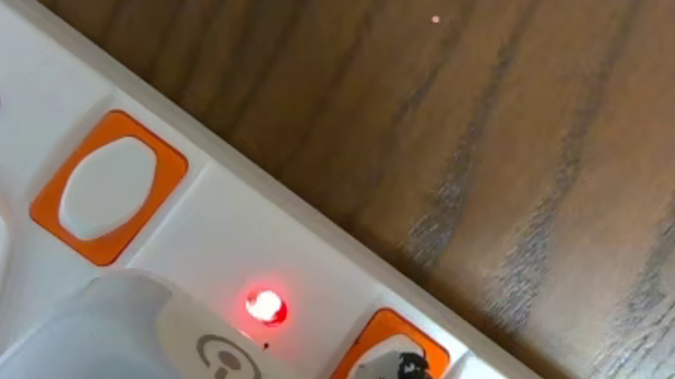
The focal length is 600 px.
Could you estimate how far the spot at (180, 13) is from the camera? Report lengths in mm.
Roughly 113 mm
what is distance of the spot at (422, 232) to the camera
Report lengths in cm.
Roughly 11.6 cm
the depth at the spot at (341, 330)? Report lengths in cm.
Roughly 9.9 cm
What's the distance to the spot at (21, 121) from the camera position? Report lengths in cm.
Roughly 9.5 cm
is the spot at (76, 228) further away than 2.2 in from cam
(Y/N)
Y
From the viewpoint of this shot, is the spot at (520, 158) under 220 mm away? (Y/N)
Y
